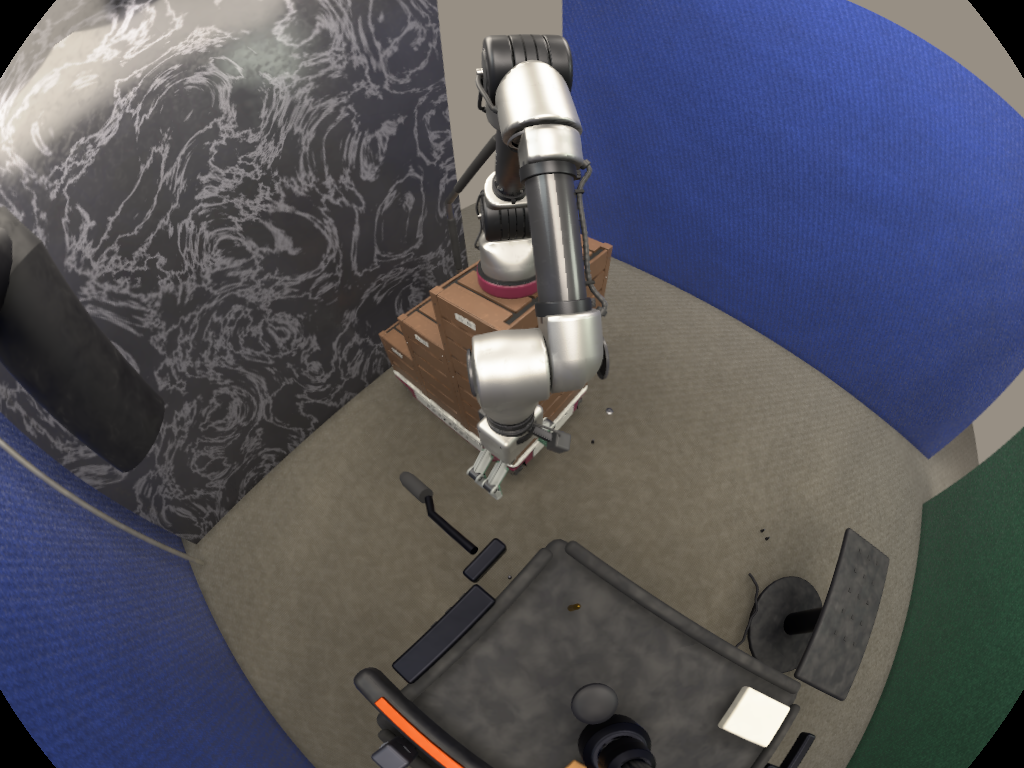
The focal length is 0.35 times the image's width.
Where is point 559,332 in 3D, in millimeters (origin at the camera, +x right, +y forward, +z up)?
(47, 350, 51)

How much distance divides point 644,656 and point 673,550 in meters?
0.90

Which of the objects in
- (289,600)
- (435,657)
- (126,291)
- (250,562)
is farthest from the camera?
(250,562)

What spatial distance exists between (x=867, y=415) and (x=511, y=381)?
2.60 metres

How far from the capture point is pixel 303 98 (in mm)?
783

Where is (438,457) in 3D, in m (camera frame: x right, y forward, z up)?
(-0.326, 1.547, -0.326)

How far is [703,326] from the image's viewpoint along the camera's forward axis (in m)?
2.00

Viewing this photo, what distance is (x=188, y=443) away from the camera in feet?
3.44

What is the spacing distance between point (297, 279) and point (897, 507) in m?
3.29

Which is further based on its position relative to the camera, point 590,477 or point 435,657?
point 590,477

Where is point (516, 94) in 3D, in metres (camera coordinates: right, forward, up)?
(0.005, 0.292, 0.304)

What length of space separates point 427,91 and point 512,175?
3.457ft

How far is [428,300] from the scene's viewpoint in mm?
1244

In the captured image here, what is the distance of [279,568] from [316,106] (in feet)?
6.02

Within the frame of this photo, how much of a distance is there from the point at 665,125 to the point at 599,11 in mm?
810

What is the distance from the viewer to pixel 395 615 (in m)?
1.13

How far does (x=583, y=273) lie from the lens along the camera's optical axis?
0.36 metres

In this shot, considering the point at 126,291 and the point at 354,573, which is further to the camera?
the point at 354,573

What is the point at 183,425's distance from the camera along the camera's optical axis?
3.299 feet

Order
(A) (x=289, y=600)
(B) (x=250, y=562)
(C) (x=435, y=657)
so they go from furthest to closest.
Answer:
(B) (x=250, y=562) → (A) (x=289, y=600) → (C) (x=435, y=657)

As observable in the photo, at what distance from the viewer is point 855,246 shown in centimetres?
116.6

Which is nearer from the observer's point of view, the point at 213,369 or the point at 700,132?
the point at 213,369

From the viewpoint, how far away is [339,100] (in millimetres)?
883
